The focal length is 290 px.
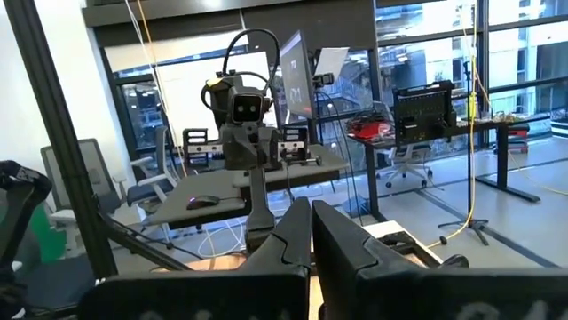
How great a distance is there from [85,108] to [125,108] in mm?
399

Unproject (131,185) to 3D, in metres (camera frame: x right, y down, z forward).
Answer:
(-1.719, 0.274, 3.113)

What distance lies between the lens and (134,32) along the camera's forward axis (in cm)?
321.8

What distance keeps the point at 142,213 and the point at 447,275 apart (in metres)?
3.135

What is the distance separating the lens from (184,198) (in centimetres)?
124.0

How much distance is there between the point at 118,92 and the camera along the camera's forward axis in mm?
3306

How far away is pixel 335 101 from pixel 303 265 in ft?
12.053

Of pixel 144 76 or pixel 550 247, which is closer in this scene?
pixel 550 247

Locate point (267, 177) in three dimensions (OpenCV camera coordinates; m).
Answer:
(-0.085, 0.066, 1.115)

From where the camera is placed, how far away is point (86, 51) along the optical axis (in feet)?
9.939

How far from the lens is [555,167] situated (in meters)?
3.280

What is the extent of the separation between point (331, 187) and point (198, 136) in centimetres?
328.1

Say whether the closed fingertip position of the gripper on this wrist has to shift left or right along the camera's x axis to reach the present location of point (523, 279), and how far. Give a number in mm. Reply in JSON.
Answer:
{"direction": "right", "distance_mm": 19}

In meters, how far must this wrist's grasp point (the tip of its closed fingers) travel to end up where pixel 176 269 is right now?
0.662

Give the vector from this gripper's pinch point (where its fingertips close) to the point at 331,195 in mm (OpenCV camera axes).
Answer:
(489, 397, 3320)

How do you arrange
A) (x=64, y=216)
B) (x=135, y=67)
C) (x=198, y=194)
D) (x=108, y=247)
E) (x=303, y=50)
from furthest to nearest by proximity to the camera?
1. (x=135, y=67)
2. (x=64, y=216)
3. (x=198, y=194)
4. (x=303, y=50)
5. (x=108, y=247)

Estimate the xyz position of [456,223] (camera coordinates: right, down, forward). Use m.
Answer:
(1.460, 0.554, 2.497)

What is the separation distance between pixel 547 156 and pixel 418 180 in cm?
174.4

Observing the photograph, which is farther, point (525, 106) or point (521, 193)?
point (525, 106)

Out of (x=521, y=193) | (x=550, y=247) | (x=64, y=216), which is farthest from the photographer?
(x=521, y=193)

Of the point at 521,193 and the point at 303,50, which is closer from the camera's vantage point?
the point at 303,50

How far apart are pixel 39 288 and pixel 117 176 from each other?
1.949 metres

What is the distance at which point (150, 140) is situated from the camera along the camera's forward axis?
3.431m

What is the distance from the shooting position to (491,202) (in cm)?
279.2

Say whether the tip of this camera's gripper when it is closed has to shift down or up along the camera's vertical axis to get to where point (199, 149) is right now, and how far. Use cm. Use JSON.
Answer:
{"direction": "up", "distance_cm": 3.4}

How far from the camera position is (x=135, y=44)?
3.239 metres

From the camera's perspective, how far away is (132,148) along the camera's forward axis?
3404 millimetres
